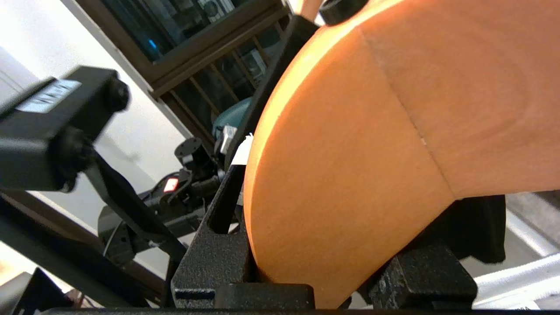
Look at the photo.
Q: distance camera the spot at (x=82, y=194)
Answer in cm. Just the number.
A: 112.7
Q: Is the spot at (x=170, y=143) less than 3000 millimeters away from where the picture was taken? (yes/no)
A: Yes
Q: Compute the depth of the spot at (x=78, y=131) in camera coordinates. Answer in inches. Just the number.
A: 5.3
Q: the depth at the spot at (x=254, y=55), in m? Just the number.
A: 1.446
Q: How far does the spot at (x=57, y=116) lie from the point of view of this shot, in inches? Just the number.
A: 5.3
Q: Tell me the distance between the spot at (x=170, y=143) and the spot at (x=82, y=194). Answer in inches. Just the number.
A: 19.4
